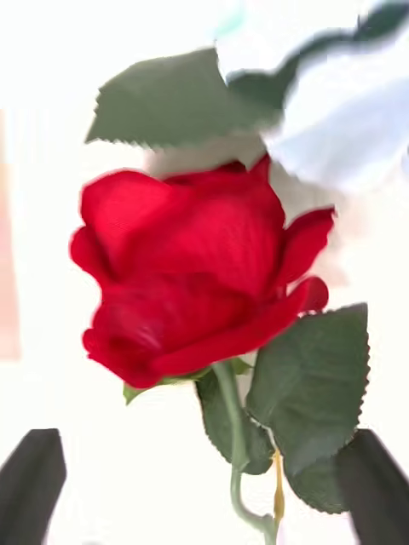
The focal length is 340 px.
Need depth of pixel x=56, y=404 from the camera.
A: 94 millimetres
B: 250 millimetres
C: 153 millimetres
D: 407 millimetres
C: 153 millimetres
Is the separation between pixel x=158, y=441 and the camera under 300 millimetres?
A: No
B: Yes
B: Yes
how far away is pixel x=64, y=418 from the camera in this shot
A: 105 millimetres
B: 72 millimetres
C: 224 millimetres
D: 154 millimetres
D: 154 millimetres
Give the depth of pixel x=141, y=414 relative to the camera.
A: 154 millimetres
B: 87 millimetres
A: 154 millimetres
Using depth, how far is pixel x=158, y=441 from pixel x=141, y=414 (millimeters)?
15 millimetres.
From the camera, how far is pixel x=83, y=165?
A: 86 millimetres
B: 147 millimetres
B: 147 millimetres
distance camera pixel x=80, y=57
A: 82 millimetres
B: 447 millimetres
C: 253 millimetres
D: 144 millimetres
D: 144 millimetres
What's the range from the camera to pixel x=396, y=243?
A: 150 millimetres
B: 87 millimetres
A: 150 millimetres
